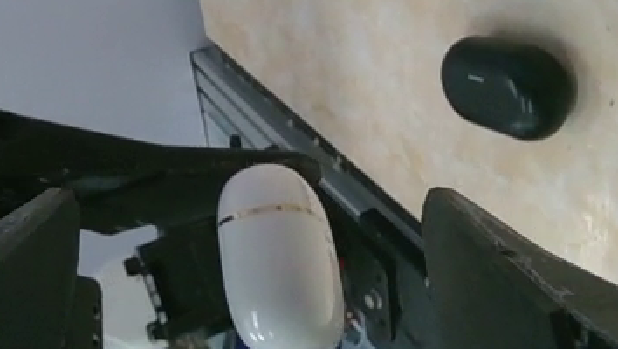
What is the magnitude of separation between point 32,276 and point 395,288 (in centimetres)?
41.7

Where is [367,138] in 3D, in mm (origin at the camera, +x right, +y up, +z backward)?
(37, 24, -488)

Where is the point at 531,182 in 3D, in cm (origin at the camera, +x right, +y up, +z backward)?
(9.9, -0.3, -34.4)

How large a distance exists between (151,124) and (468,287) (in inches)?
29.63

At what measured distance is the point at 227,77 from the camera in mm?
734

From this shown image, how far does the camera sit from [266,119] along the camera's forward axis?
646mm

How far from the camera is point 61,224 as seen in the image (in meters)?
0.132

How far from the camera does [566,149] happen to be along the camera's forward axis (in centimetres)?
31.4

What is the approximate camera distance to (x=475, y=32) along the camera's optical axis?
34.0 cm

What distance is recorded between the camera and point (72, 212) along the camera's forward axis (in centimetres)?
13.8

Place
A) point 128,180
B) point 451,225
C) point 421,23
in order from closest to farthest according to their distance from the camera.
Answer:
point 451,225
point 128,180
point 421,23

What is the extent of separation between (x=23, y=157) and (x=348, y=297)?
0.433m

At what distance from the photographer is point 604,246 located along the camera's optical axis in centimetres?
31.5

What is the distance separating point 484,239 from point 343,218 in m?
0.447

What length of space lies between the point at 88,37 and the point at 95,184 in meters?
0.618

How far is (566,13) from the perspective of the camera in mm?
284

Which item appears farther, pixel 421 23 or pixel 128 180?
pixel 421 23

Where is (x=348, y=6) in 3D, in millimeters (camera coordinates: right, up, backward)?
(23, 101, -445)

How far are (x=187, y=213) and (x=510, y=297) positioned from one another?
12.8cm

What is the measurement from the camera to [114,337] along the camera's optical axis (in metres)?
0.507

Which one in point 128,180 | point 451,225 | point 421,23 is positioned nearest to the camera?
point 451,225
